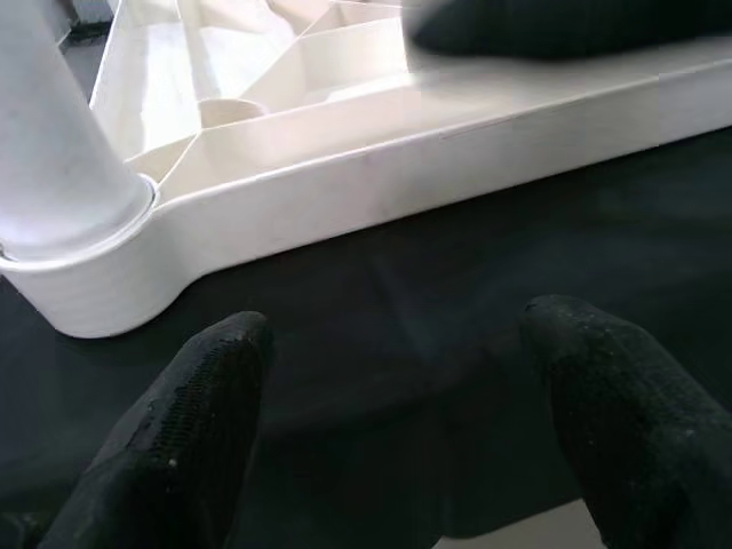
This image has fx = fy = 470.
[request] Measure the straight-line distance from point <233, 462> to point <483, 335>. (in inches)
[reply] 4.1 inches
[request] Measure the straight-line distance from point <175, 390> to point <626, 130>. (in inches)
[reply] 8.4 inches
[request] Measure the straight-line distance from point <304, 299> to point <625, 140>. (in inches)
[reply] 6.2 inches
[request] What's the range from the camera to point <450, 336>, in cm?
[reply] Approximately 16.0 centimeters.
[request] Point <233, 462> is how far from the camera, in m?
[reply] It's about 0.074 meters away.
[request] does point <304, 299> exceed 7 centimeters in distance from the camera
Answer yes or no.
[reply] yes
